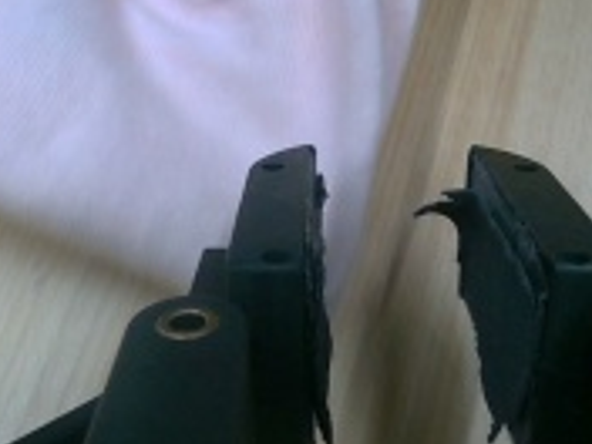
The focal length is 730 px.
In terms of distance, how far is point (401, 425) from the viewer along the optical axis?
11.1 cm

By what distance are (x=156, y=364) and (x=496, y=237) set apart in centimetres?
4.1

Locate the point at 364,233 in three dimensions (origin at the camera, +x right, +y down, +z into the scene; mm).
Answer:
(12, 2, 123)

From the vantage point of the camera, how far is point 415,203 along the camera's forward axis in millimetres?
125

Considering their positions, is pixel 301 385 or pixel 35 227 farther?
pixel 35 227

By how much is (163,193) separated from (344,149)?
0.03 meters

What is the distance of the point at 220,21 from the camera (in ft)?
0.41

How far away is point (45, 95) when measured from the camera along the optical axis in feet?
0.38

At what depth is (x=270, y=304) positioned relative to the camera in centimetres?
7.4

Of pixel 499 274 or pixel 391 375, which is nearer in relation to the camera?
pixel 499 274

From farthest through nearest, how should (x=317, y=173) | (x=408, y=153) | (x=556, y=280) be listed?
(x=408, y=153) → (x=317, y=173) → (x=556, y=280)

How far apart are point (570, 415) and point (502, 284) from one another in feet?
0.05

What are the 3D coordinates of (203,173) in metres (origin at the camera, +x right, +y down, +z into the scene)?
(-0.014, -0.007, 0.112)

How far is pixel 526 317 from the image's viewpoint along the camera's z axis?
0.248 feet

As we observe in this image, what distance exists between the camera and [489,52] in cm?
13.5

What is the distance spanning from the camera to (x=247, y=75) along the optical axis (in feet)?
0.40

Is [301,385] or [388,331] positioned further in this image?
[388,331]

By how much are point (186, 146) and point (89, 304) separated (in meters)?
0.03

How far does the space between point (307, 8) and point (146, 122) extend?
0.110 feet

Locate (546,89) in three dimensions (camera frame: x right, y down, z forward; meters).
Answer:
(0.046, -0.024, 0.131)

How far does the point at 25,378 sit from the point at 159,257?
3.1cm

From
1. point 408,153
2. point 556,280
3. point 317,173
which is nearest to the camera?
point 556,280

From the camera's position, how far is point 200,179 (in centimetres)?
11.1
